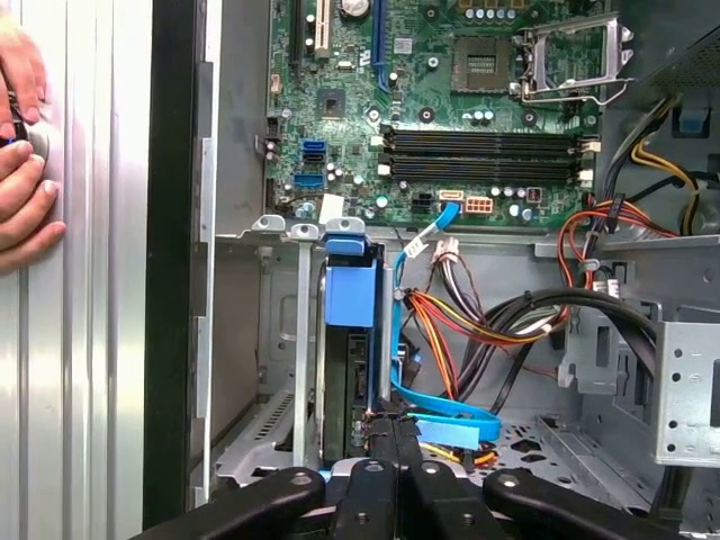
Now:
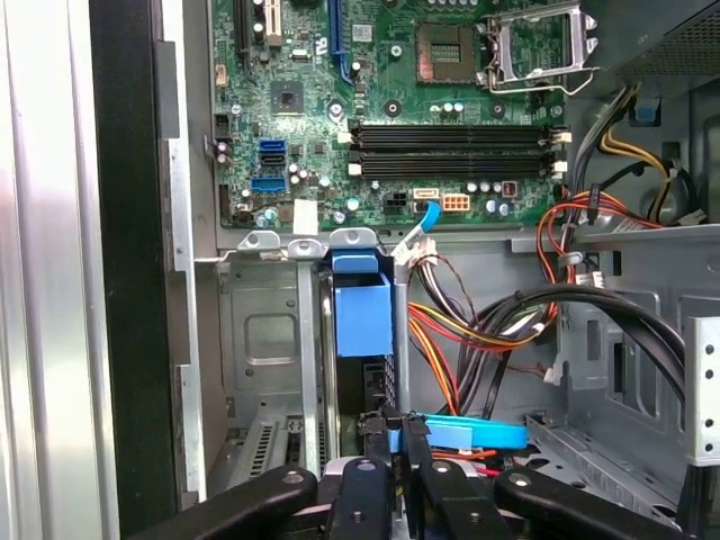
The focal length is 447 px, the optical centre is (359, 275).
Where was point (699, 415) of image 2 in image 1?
[663, 416]
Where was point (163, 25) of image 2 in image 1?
[205, 49]
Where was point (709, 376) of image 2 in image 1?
[676, 379]
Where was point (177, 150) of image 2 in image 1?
[208, 147]
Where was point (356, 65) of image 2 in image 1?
[393, 75]
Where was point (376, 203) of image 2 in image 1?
[404, 201]
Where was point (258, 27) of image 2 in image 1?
[309, 41]
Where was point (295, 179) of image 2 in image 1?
[331, 176]
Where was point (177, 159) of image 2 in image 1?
[208, 154]
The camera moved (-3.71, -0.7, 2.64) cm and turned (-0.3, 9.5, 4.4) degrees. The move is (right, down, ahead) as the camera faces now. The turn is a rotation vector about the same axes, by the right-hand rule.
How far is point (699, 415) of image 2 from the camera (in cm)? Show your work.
Same point in image 1: (663, 416)
Lens distortion: small
Corrected for the turn = (663, 416) rotated by (0.3, -9.5, -4.4) degrees = (573, 382)
Shift in x = 573 - 699 = -126 px
Pixels from centre = 573 - 359 = 214 px
Depth = (focal length · move right - pixels from centre · move ahead) / shift = (447 · (-3.71) - 214 · 2.64) / (-126) = (-1658.37 - 564.96) / (-126) = -2223.33 / (-126) = 17.6 cm
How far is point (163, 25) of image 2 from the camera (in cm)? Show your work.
Same point in image 1: (205, 49)
Lens distortion: small
Corrected for the turn = (205, 49) rotated by (0.3, -9.5, -4.4) degrees = (97, 44)
Shift in x = 97 - 163 = -66 px
Pixels from centre = 97 - 359 = -262 px
Depth = (focal length · move right - pixels from centre · move ahead) / shift = (447 · (-3.71) - (-262) · 2.64) / (-66) = (-1658.37 - (-691.68)) / (-66) = -966.69 / (-66) = 14.6 cm
